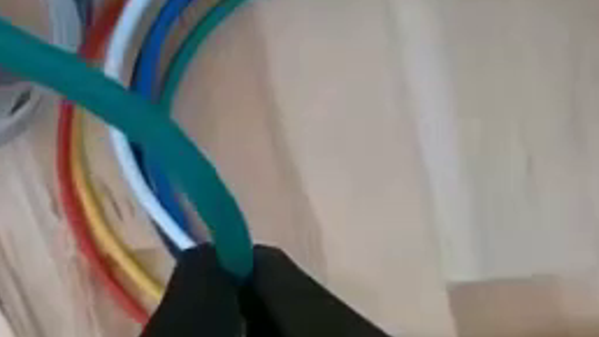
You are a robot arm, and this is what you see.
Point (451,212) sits 244 mm from the camera.
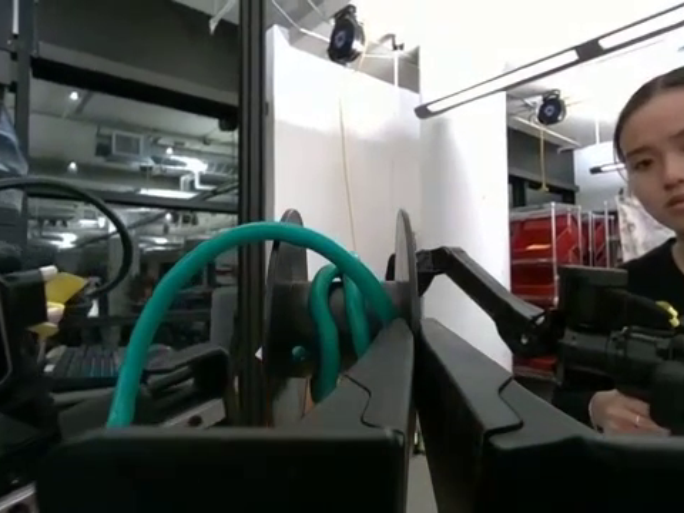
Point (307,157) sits 3400 mm from the camera.
